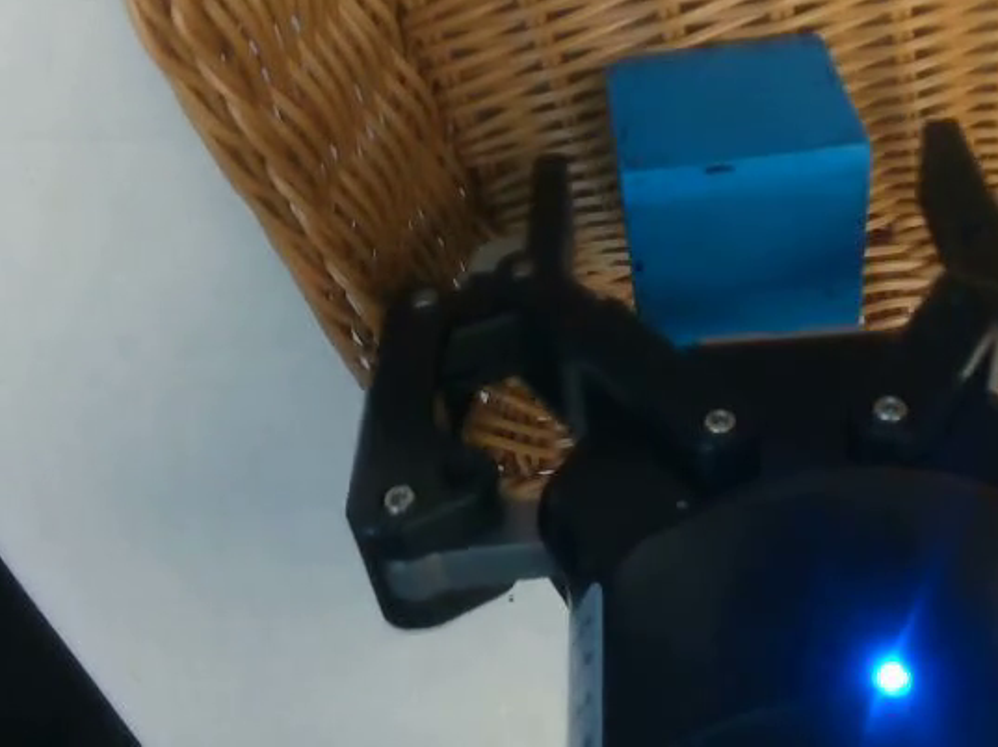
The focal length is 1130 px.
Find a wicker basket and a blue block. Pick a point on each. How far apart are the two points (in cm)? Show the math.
Wicker basket: pixel (272, 97), depth ≈ 22.8 cm
Blue block: pixel (738, 225), depth ≈ 23.7 cm
Offset across the image ≈ 9.8 cm
Depth offset = 23.7 − 22.8 = 0.9 cm
Total distance = √(offset across the image² + depth offset²) = √(9.8² + 0.9²) = 9.8 cm
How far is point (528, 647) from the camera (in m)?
0.445
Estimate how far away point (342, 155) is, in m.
0.248
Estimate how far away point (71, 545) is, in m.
0.412
